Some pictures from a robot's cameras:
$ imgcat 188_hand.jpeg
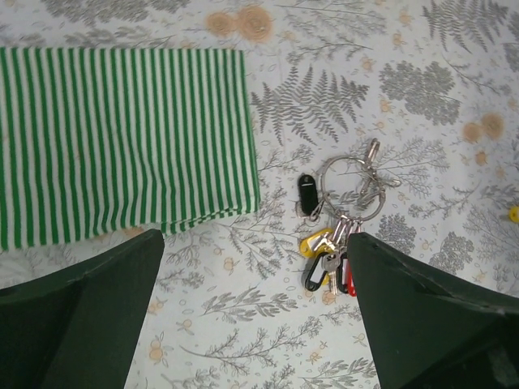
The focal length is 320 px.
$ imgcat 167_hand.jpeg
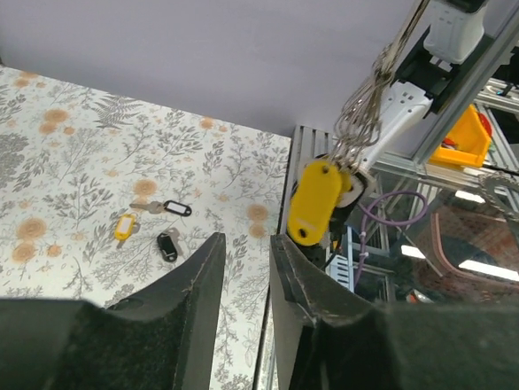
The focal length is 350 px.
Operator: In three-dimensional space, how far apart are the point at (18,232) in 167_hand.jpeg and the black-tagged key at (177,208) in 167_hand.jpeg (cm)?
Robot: Around 24 centimetres.
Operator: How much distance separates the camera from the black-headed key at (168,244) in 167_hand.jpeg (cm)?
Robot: Around 52 centimetres.
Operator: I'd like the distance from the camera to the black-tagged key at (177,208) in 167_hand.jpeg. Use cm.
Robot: Around 58 centimetres.
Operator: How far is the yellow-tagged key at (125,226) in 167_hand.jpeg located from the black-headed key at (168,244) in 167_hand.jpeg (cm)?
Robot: Around 8 centimetres.
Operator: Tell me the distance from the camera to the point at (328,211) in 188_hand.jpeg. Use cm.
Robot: Around 38 centimetres.
